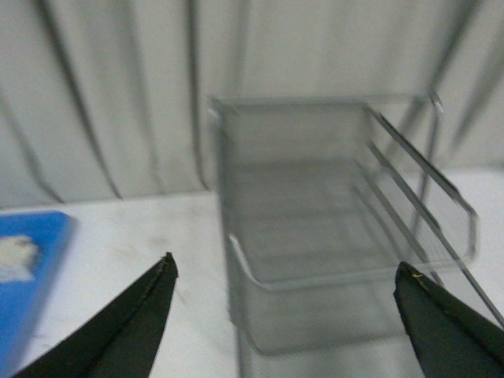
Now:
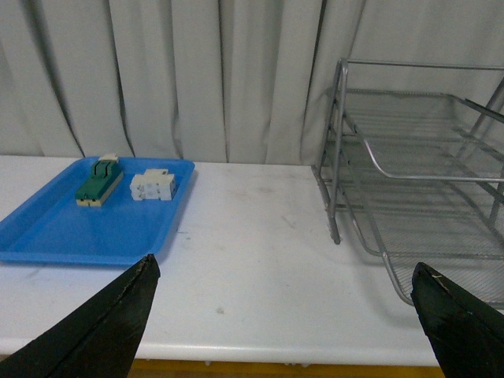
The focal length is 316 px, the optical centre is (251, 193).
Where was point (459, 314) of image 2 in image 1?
on the gripper
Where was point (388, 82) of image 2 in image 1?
[291, 98]
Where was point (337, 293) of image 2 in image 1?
out of view
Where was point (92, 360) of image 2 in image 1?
on the gripper
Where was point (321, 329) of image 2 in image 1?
out of view
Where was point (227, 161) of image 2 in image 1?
[118, 196]
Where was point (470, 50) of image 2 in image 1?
[381, 56]
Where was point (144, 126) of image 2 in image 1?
out of view
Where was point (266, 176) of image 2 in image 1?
[163, 216]
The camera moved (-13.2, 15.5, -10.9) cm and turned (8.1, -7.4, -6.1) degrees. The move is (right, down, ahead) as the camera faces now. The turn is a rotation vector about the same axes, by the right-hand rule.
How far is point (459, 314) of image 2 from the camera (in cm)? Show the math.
Match in image 1: it moves with the camera, so can't triangulate
Depth: about 7.8 cm
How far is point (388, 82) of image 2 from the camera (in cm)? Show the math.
Match in image 1: (291, 98)
Lens distortion: small
With the camera's turn undone = (291, 98) rotated by (-8.1, 7.4, 6.1) degrees = (339, 150)
Disparity in y = 150 - 82 = 68 px
Pixels from centre = 150 - 193 = -43 px
Depth = (focal length * move down - pixels from centre * move ahead) / disparity = (316 * 15.5 - (-43) * (-10.9)) / 68 = (4898 - 468.7) / 68 = 4429.3 / 68 = 65.1 cm
